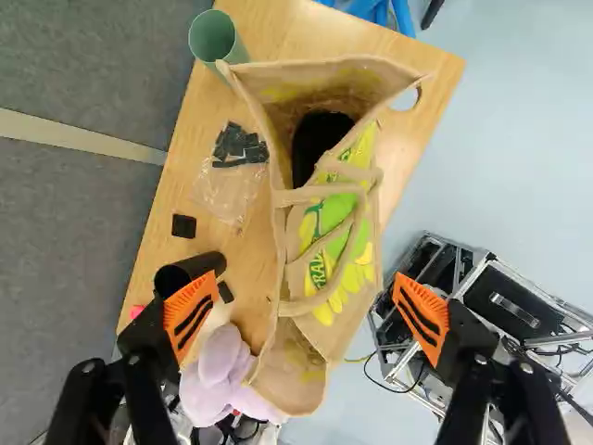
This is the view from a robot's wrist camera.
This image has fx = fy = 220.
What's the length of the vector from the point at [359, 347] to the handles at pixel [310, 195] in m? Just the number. 1.305
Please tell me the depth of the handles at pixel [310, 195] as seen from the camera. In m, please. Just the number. 0.253
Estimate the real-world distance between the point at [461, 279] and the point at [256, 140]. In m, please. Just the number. 0.760
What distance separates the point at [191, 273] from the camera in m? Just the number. 0.441
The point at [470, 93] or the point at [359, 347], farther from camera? point at [359, 347]
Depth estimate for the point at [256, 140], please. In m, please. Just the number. 0.538
